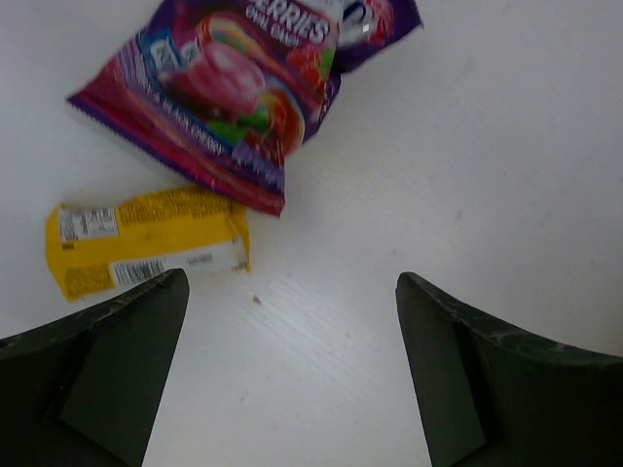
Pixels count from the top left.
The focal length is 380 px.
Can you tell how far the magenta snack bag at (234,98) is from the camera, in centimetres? 19.5 centimetres
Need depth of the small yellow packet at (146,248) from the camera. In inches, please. 9.0 inches
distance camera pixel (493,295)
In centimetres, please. 28.1 centimetres
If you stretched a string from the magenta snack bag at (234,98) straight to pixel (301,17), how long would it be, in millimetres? 54 millimetres
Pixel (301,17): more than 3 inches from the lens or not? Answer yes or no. Yes
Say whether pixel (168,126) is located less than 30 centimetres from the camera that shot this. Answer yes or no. Yes
